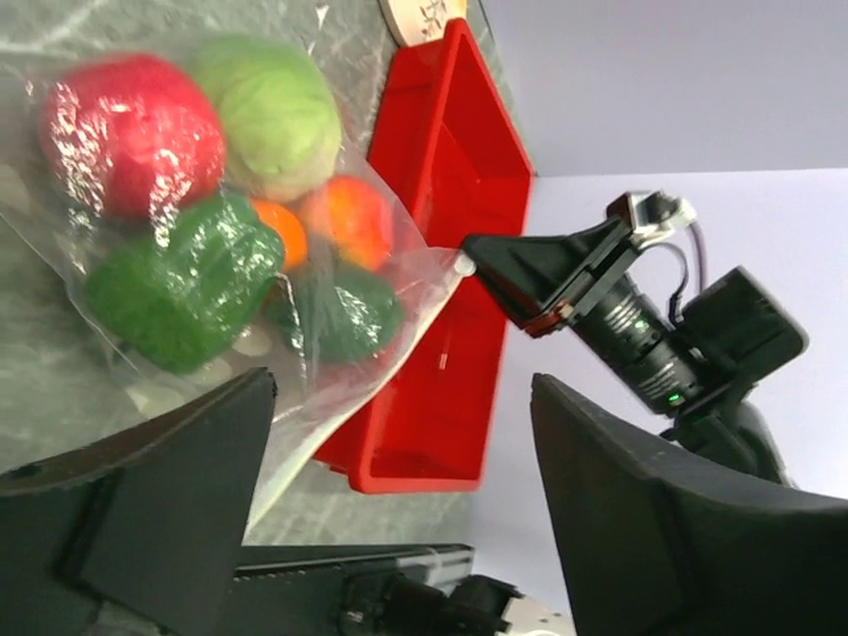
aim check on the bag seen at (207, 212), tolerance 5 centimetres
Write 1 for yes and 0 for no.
0
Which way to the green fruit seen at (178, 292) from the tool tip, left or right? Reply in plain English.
Relative to the gripper, the green fruit seen at (178, 292) is on the left.
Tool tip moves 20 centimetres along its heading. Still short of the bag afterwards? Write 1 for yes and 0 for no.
0
